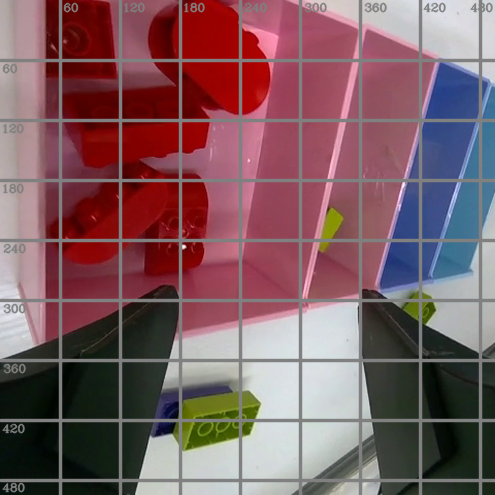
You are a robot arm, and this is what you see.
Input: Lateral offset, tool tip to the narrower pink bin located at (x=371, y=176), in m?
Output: right by 0.073 metres
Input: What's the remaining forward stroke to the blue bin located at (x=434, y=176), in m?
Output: about 0.184 metres
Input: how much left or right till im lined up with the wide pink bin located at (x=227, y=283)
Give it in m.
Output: left by 0.029 metres
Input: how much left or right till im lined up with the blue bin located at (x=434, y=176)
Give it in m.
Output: right by 0.135 metres
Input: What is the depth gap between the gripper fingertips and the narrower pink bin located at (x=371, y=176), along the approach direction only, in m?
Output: about 0.151 metres
